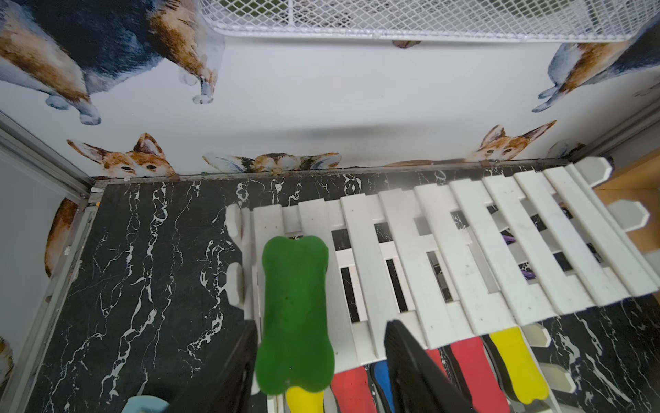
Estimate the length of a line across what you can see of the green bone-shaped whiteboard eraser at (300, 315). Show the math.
Physical size ≈ 3.2 cm
Opposite edges: (263, 315), (326, 315)
Size in the image = 326 - 263 = 63 px
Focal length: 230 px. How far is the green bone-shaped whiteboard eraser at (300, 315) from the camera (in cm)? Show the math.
Depth = focal length × physical size / size in the image = 230 × 3.2 / 63 = 11.7 cm
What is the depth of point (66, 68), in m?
0.299
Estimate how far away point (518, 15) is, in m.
0.184
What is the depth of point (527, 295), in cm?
15.0
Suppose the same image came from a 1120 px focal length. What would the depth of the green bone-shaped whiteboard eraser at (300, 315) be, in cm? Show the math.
Depth = focal length × physical size / size in the image = 1120 × 3.2 / 63 = 56.9 cm
